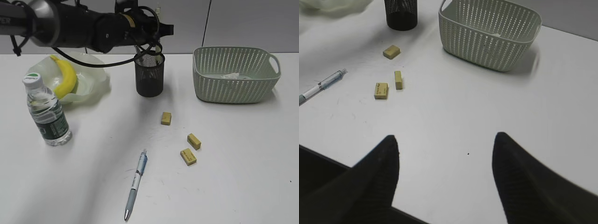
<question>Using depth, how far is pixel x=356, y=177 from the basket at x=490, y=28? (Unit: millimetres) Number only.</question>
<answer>560</answer>
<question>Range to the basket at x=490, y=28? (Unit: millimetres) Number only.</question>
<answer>579</answer>
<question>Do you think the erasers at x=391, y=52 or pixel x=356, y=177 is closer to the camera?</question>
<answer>pixel x=356, y=177</answer>
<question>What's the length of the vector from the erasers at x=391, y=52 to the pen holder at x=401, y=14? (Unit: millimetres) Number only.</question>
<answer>109</answer>
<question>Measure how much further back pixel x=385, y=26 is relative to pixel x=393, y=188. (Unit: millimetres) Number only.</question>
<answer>460</answer>
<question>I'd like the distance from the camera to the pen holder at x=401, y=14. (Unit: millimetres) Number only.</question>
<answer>540</answer>
